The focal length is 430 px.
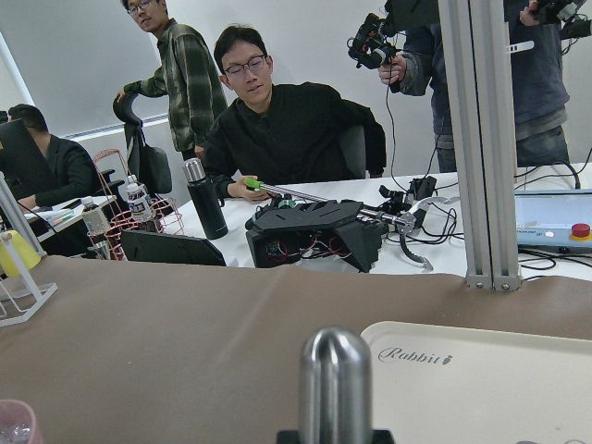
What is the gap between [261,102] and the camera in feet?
5.29

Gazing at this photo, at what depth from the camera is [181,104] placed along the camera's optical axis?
87.53 inches

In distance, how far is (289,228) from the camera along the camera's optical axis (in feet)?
3.05

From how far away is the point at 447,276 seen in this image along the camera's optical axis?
650 mm

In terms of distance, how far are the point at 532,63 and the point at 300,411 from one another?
1463mm

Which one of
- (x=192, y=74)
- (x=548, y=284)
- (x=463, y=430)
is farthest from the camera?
(x=192, y=74)

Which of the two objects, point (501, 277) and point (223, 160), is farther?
point (223, 160)

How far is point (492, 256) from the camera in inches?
22.79

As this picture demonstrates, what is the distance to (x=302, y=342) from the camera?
0.60 meters

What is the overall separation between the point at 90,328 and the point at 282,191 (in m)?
0.72

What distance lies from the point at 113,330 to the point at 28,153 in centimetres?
141.7

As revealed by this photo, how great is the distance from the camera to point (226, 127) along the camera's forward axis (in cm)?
168.6

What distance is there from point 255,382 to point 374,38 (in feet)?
3.35

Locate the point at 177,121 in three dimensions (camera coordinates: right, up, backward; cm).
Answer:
(-63.8, 52.7, -227.5)

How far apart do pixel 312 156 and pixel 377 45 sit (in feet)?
1.75

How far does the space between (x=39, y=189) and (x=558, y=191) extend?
1981mm

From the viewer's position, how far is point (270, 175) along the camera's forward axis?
5.589 feet

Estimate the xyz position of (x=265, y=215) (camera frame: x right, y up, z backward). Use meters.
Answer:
(-0.075, 0.013, -1.033)

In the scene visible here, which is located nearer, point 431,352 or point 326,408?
point 326,408

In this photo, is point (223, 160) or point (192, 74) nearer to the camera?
point (223, 160)

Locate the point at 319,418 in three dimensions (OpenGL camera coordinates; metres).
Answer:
(0.006, -0.050, -0.108)

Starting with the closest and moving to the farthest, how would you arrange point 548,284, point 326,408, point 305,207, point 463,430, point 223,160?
point 326,408 < point 463,430 < point 548,284 < point 305,207 < point 223,160

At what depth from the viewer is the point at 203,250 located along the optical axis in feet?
3.09
